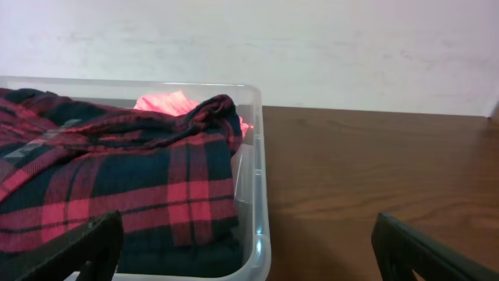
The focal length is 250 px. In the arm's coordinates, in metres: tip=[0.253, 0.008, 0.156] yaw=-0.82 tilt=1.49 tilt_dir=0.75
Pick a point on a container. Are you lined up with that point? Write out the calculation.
Container: at (257, 240)
Going straight down, the gripper lands: below the picture
Gap right in the picture ≈ 0.005 m
Gap up in the picture ≈ 0.023 m
Picture right, in the arm's axes = (cos(yaw), sin(yaw)) = (cos(-0.82), sin(-0.82)) = (0.682, -0.731)
Picture up, in the arm's axes = (-sin(yaw), cos(yaw)) = (0.731, 0.682)
Move = gap right · picture right + gap up · picture up = 0.005 · (0.682, -0.731) + 0.023 · (0.731, 0.682) = (0.020, 0.012) m
New position = tip + move = (0.253, 0.008) + (0.020, 0.012) = (0.273, 0.020) m
Length of the move = √(0.020² + 0.012²) = 0.023 m
Lined up (within 0.02 m)? 0.023 ≥ 0.02, so no
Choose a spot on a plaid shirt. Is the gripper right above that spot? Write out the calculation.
Plaid shirt: at (96, 159)
Going straight down, the gripper lands: below the picture
Gap right in the picture ≈ -0.117 m
Gap up in the picture ≈ 0.096 m
Picture right, in the arm's axes = (cos(yaw), sin(yaw)) = (cos(-0.82), sin(-0.82)) = (0.682, -0.731)
Picture up, in the arm's axes = (-sin(yaw), cos(yaw)) = (0.731, 0.682)
Move = gap right · picture right + gap up · picture up = -0.117 · (0.682, -0.731) + 0.096 · (0.731, 0.682) = (-0.010, 0.151) m
New position = tip + move = (0.253, 0.008) + (-0.010, 0.151) = (0.243, 0.159) m
Length of the move = √((-0.010)² + 0.151²) = 0.151 m
Lined up (within 0.02 m)? 0.151 ≥ 0.02, so no
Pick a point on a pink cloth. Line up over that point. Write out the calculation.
Pink cloth: at (172, 104)
Going straight down, the gripper lands: below the picture
Gap right in the picture ≈ -0.096 m
Gap up in the picture ≈ 0.234 m
Picture right, in the arm's axes = (cos(yaw), sin(yaw)) = (cos(-0.82), sin(-0.82)) = (0.682, -0.731)
Picture up, in the arm's axes = (-sin(yaw), cos(yaw)) = (0.731, 0.682)
Move = gap right · picture right + gap up · picture up = -0.096 · (0.682, -0.731) + 0.234 · (0.731, 0.682) = (0.106, 0.230) m
New position = tip + move = (0.253, 0.008) + (0.106, 0.230) = (0.359, 0.238) m
Length of the move = √(0.106² + 0.230²) = 0.253 m
Lined up before the move (within 0.02 m)? 0.253 ≥ 0.02, so no
